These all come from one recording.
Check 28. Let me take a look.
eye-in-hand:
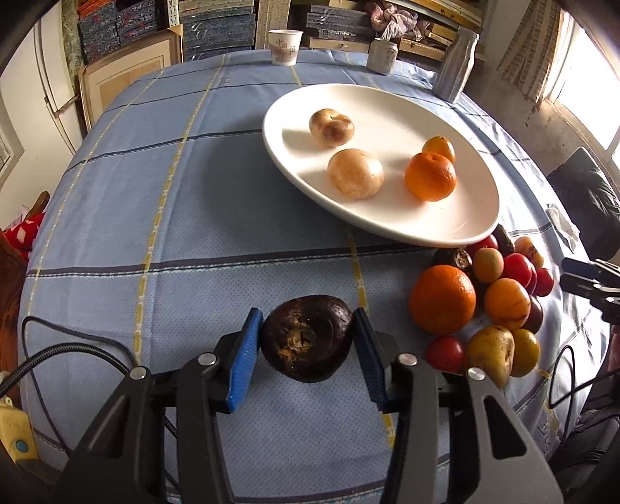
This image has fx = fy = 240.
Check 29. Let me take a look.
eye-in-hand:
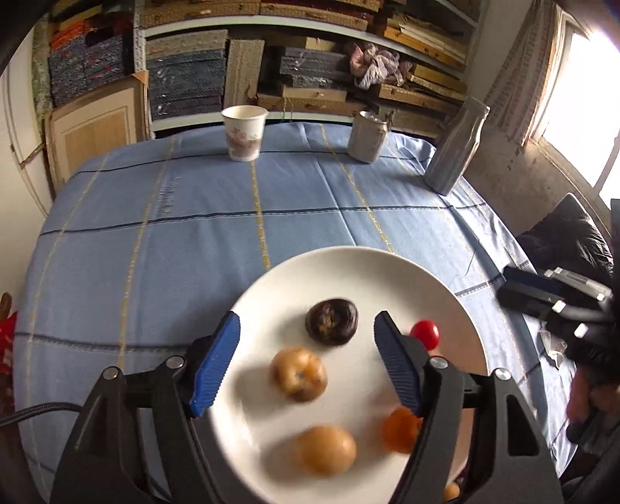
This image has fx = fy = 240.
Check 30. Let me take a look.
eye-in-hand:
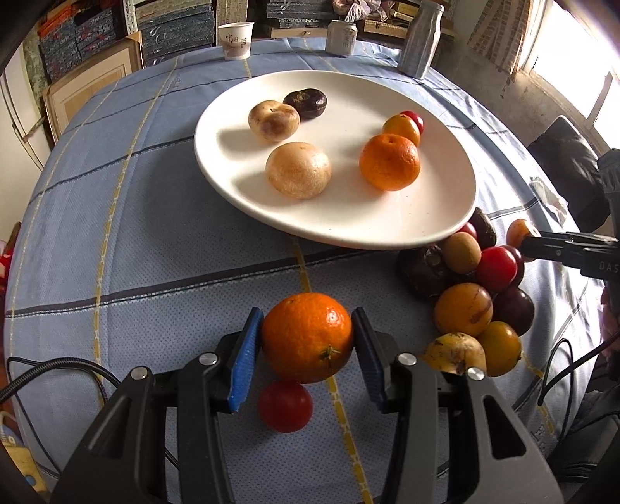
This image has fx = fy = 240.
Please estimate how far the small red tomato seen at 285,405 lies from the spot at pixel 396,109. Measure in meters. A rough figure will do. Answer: I'd say 0.31 m.
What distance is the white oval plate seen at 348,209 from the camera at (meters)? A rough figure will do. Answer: Close to 0.17 m.
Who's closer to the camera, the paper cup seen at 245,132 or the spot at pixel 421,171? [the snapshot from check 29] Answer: The paper cup seen at 245,132, I think.
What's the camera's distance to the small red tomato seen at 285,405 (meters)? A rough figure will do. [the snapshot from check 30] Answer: Close to 0.09 m.
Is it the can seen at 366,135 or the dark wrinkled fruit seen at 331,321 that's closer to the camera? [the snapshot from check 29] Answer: The dark wrinkled fruit is nearer the lens.
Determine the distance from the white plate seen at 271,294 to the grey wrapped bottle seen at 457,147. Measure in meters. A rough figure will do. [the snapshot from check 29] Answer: ~0.42 m
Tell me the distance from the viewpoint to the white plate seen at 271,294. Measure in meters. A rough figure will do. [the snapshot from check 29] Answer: Estimated at 0.20 m.
